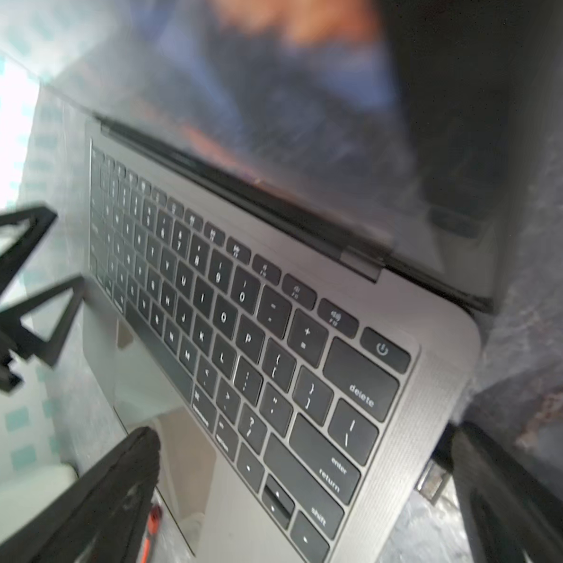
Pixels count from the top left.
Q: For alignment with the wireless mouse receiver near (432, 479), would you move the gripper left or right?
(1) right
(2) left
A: (1)
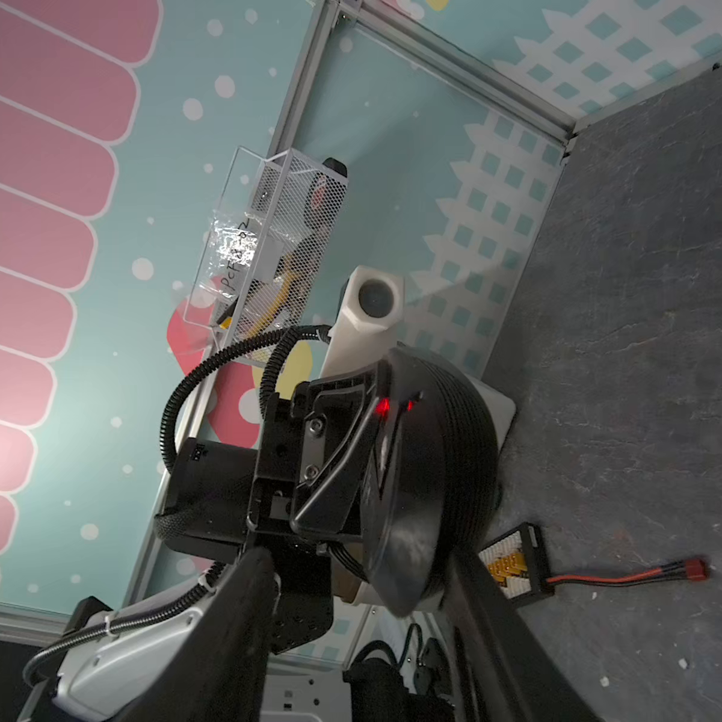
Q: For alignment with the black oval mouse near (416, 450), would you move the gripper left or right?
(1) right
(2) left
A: (1)
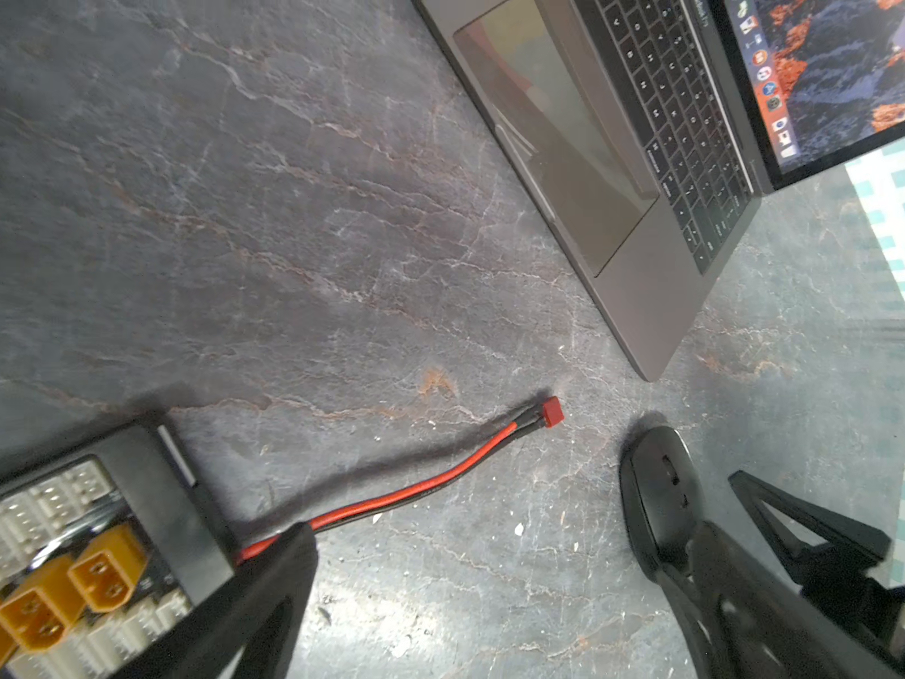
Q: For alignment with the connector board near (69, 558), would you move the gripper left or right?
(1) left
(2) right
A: (1)
